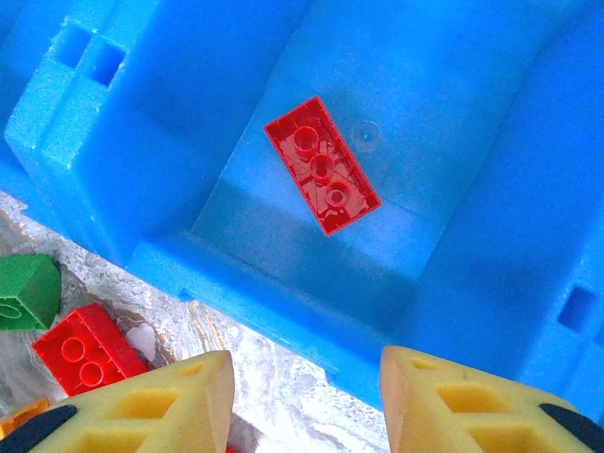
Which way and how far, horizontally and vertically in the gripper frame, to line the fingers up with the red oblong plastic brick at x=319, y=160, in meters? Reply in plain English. The alignment correction needed for the red oblong plastic brick at x=319, y=160 in the end effector's frame is 0.008 meters right and 0.022 meters up.
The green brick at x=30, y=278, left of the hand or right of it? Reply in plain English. Horizontally, the green brick at x=30, y=278 is offset from the gripper to the left.
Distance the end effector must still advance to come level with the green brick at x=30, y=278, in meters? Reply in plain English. Moving straight along its axis, the tool tip reaches the level of the green brick at x=30, y=278 after 0.093 meters.
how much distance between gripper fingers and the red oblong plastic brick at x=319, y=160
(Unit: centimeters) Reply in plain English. The separation between the fingertips and the red oblong plastic brick at x=319, y=160 measures 11.6 centimeters.
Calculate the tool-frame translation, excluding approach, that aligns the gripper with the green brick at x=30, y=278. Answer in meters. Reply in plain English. To line the gripper up with the green brick at x=30, y=278 in its own frame, it should move 0.144 meters left and 0.035 meters down.
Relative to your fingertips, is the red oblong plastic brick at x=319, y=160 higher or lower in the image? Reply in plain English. In the image, the red oblong plastic brick at x=319, y=160 appears higher than the fingertips.
